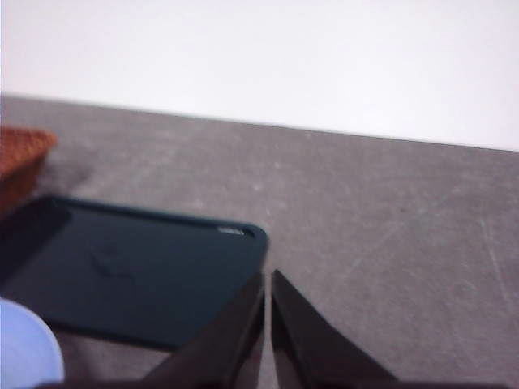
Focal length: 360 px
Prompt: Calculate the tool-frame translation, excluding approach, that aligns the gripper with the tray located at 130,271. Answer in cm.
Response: The alignment correction needed for the tray located at 130,271 in the gripper's frame is 12.0 centimetres to the left and 11.0 centimetres down.

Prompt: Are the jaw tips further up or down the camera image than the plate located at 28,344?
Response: The jaw tips are further up in the camera image.

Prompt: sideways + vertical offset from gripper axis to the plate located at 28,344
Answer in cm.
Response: To center the plate located at 28,344 on the tool axis, the gripper moves 15.8 centimetres to the left and 11.0 centimetres down.

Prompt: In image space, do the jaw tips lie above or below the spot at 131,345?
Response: In the image, the jaw tips are above the spot at 131,345.

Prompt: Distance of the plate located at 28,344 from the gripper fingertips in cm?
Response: Measured at the fingertips, my distance to the plate located at 28,344 is 21.1 centimetres.

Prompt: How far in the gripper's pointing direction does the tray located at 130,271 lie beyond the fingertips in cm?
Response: In the pointing direction, the distance still to close between the jaws and the tray located at 130,271 is 17.3 centimetres.

